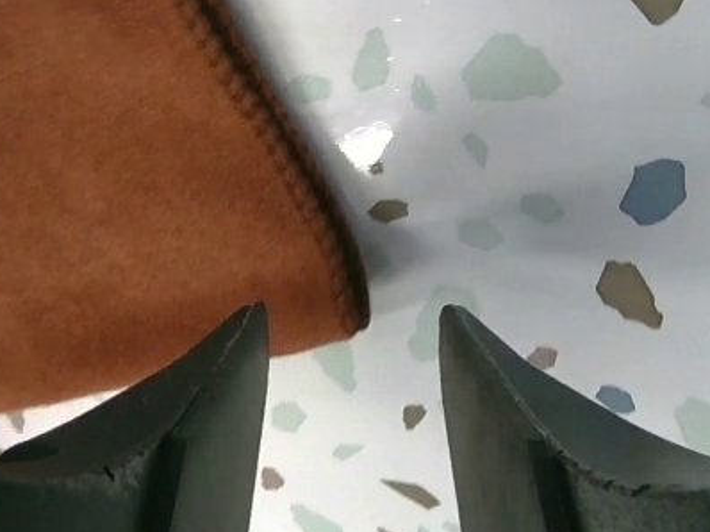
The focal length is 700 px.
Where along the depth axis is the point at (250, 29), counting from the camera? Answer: Approximately 161mm.
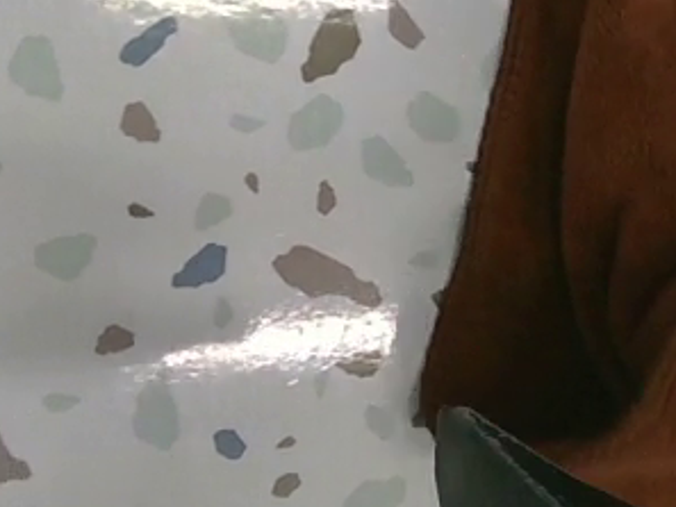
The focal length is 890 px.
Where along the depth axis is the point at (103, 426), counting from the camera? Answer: Approximately 227mm.
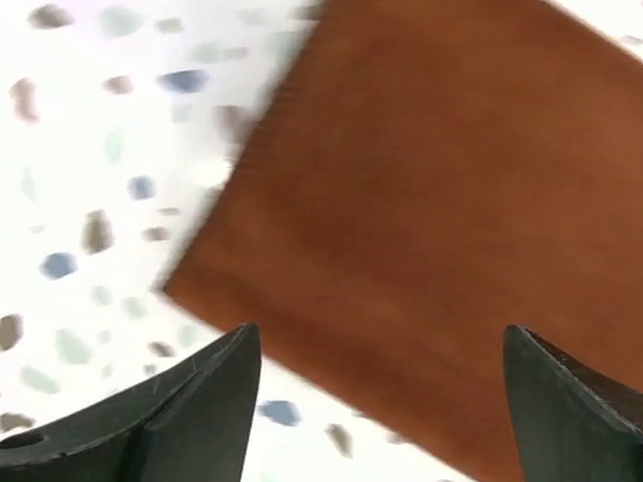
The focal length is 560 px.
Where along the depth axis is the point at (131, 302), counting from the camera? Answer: Approximately 263mm.
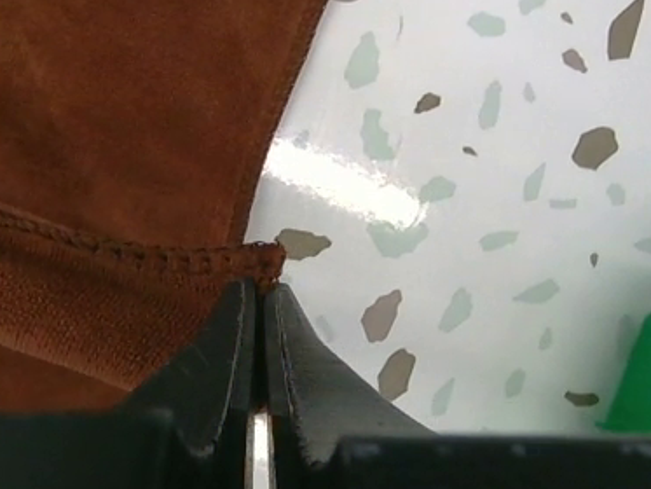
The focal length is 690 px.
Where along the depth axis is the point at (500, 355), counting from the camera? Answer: Approximately 265mm.
